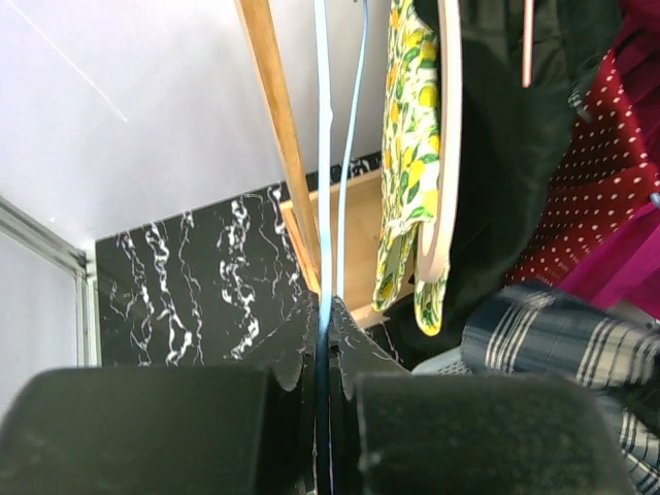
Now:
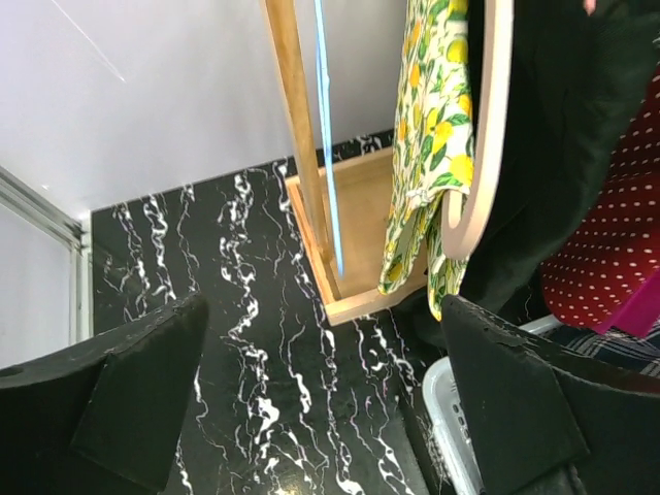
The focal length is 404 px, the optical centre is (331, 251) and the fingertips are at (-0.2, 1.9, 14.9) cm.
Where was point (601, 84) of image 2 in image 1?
[531, 133]
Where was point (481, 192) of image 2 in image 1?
[442, 227]
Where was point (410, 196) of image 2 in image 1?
[391, 226]
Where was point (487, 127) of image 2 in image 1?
[444, 173]
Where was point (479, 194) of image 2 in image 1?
[440, 229]
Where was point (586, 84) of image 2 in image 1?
[520, 133]
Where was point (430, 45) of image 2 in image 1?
[405, 89]
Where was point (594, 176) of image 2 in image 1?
[533, 204]
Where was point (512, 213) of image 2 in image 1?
[476, 231]
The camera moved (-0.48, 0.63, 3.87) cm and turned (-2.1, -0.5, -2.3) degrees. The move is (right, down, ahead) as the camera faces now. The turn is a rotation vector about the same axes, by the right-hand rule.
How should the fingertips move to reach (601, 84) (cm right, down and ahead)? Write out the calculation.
Same point in image 1: (531, 133)
Lens distortion: small
Corrected for the turn = (531, 133) rotated by (2.1, 0.5, 2.3) degrees = (543, 125)
Shift in x = 543 − 601 = -58 px
Pixels from centre = 543 − 331 = 212 px
Depth = (focal length × move right − pixels from centre × move ahead) / shift = (404 × (-0.48) − 212 × 3.87) / (-58) = (-193.92 − 820.44) / (-58) = -1014.36 / (-58) = 17.5 cm
Right of the camera ≈ 11.9 cm
Down from the camera ≈ -7.3 cm
Offset = (right, down, depth) − fingertips = (11.9, -7.3, 17.5) − (-0.2, 1.9, 14.9) = (12.1, -9.2, 2.6) cm
Would the fingertips close on that exact spot? no
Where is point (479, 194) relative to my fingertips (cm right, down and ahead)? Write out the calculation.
Same point in image 1: (440, 229)
Lens distortion: small
Corrected for the turn = (440, 229) rotated by (2.1, 0.5, 2.3) degrees = (445, 219)
Shift in x = 445 − 479 = -34 px
Pixels from centre = 445 − 331 = 114 px
Depth = (focal length × move right − pixels from centre × move ahead) / shift = (404 × (-0.48) − 114 × 3.87) / (-34) = (-193.92 − 441.18) / (-34) = -635.1 / (-34) = 18.7 cm
Right of the camera = (x − centre x) × depth / focal length = (479 − 331) × 18.7 / 404 = 6.9 cm
Down from the camera = (y − centre y) × depth / focal length = (194 − 251) × 18.7 / 404 = -2.6 cm
Offset = (right, down, depth) − fingertips = (6.9, -2.6, 18.7) − (-0.2, 1.9, 14.9) = (7.1, -4.5, 3.8) cm
Would the fingertips close on that exact spot? no
